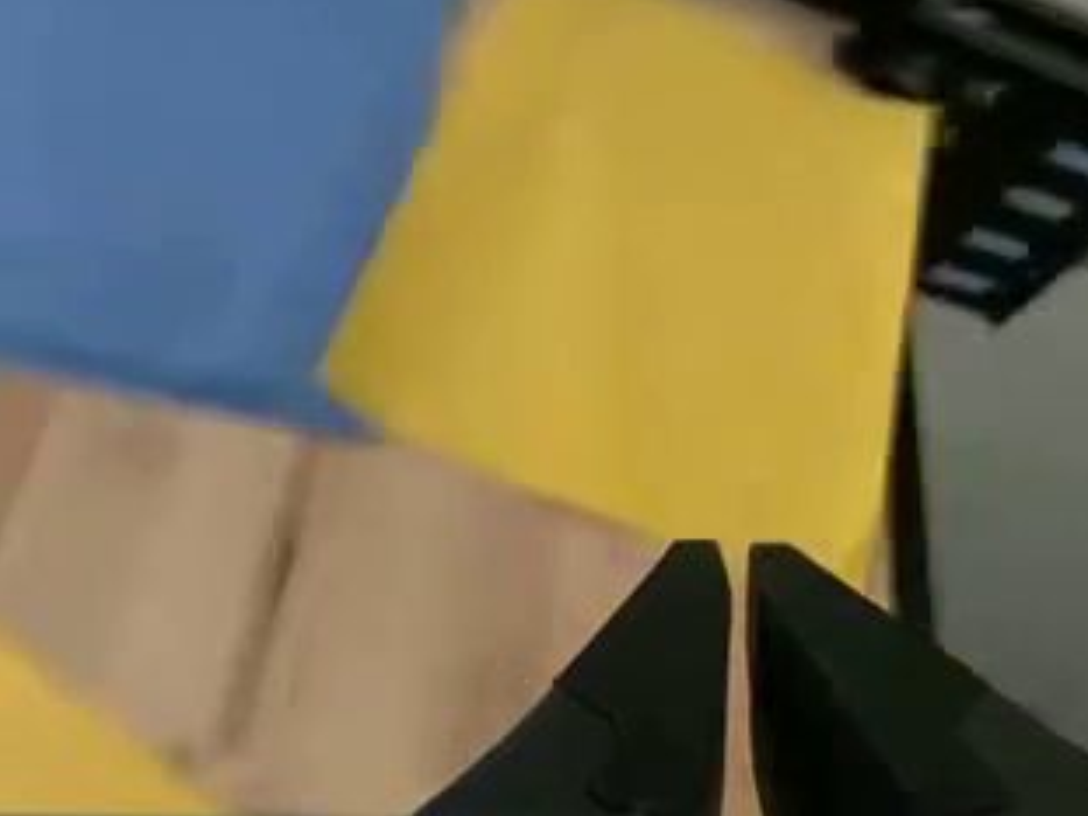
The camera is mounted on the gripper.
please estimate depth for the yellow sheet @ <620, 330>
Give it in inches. 18.6 inches.
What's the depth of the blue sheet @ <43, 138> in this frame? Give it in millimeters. 420 millimeters.
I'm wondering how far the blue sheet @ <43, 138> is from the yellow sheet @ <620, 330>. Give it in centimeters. 23.2 centimeters.
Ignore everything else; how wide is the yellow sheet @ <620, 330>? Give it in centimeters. 23.0 centimeters.
